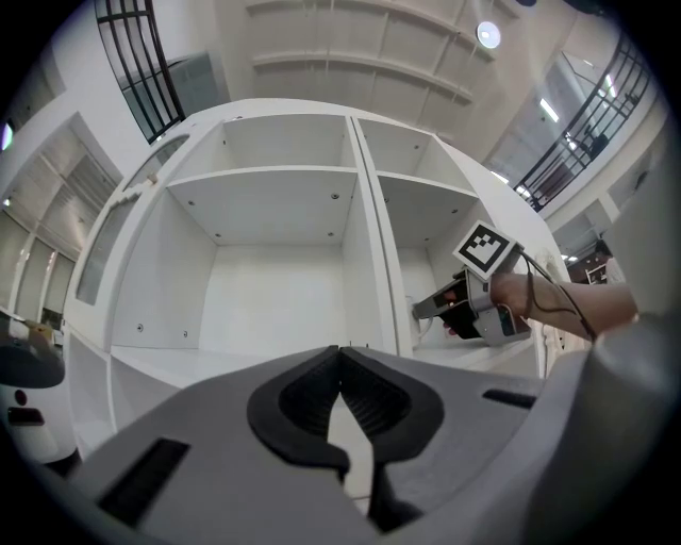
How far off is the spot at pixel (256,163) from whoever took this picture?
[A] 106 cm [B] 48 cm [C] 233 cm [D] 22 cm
B
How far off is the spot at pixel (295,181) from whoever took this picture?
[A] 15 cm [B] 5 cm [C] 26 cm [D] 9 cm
C
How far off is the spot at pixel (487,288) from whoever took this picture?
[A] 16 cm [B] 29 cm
A
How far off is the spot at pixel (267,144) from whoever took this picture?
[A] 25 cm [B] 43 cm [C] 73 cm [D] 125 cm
B
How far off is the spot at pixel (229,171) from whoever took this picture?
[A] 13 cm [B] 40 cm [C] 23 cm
C
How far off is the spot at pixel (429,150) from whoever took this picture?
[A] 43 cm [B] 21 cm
A
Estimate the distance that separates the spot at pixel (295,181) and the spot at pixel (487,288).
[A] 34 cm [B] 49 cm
A
